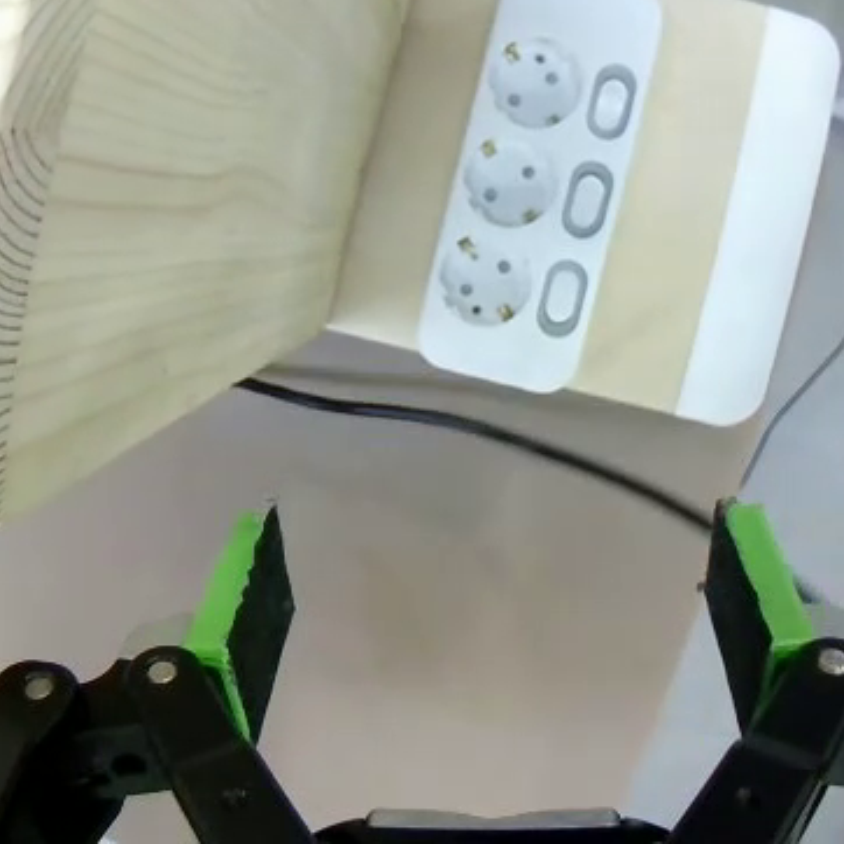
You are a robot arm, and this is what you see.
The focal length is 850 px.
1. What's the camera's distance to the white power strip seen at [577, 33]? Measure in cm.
33.9
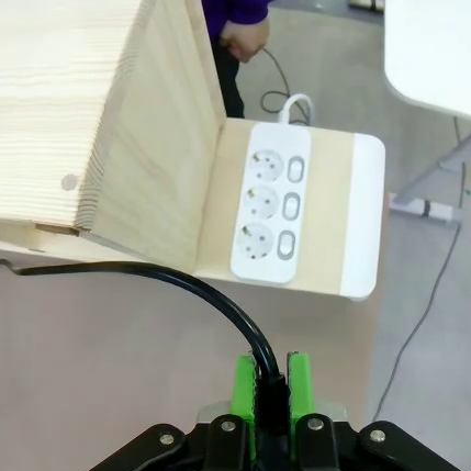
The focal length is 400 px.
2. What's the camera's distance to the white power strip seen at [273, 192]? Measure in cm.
41.6
